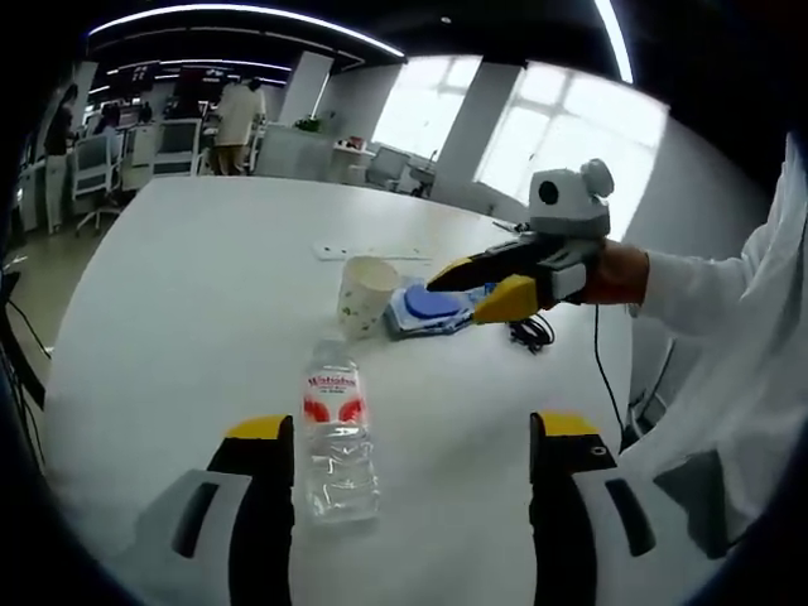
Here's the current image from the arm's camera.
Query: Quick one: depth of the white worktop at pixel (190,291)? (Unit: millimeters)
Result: 256 millimeters
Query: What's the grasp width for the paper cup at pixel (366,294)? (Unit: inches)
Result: 2.2 inches
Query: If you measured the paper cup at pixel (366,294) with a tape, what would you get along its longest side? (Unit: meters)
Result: 0.104 meters
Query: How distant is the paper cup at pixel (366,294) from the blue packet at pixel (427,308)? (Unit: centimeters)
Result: 14.8 centimeters
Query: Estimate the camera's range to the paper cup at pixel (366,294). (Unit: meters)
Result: 0.279 meters
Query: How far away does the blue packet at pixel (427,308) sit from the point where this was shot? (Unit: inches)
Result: 16.0 inches
